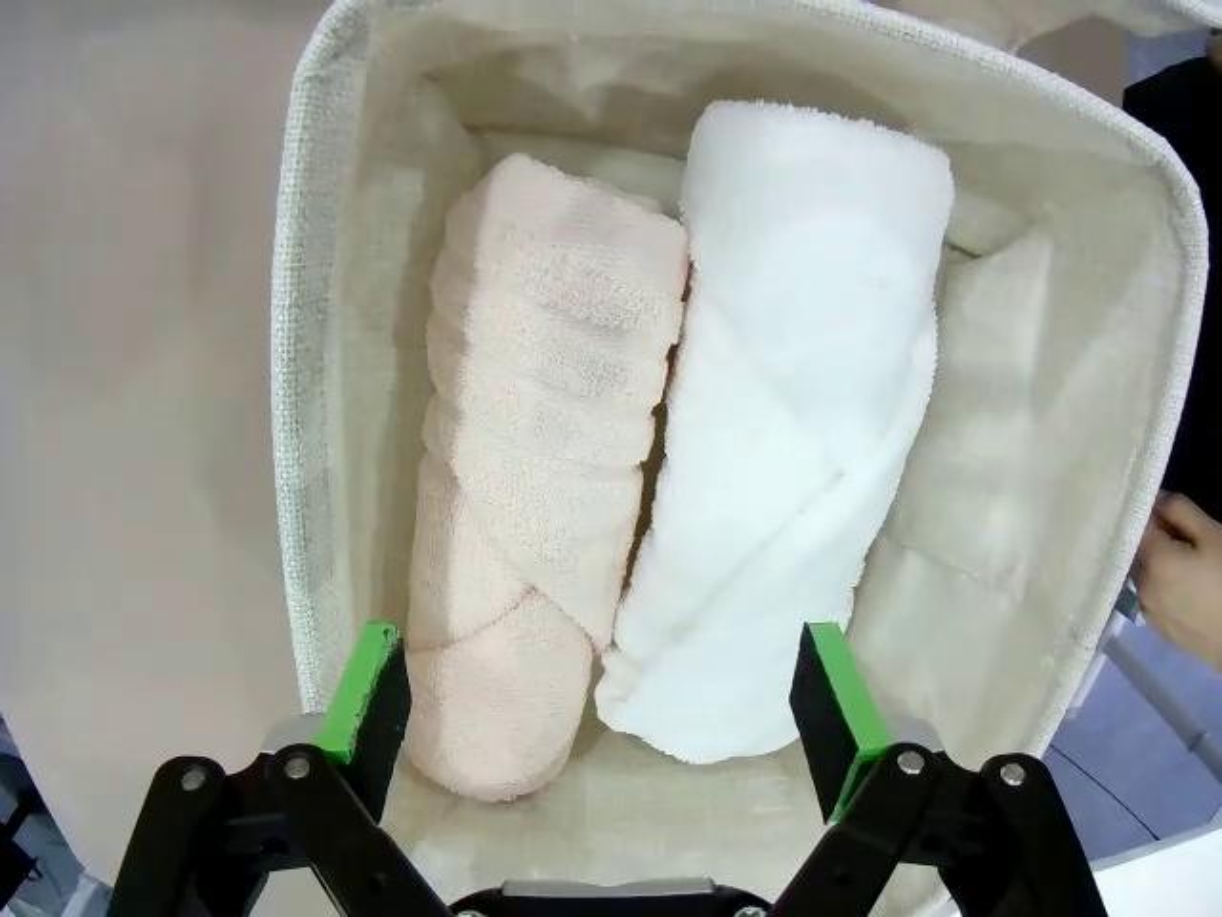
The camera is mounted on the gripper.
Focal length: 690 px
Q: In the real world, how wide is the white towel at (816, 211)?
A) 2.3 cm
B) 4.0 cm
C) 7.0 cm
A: C)
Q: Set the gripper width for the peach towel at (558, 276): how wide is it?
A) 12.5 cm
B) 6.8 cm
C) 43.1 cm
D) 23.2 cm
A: B)
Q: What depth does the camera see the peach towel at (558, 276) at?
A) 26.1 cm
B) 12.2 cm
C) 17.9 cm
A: C)
